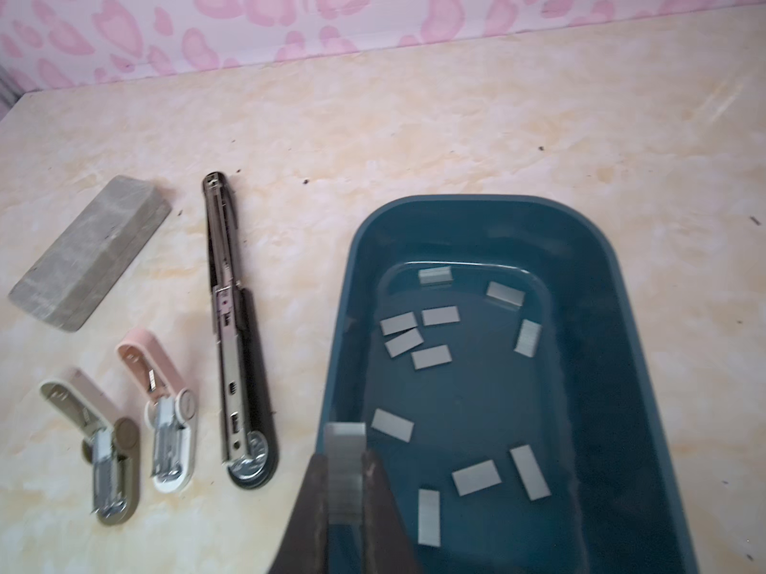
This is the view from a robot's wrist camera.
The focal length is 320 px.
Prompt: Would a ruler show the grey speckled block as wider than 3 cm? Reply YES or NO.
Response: YES

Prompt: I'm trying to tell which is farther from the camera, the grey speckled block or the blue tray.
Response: That's the grey speckled block.

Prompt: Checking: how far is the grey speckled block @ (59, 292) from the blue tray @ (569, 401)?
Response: I get 42.7 cm.

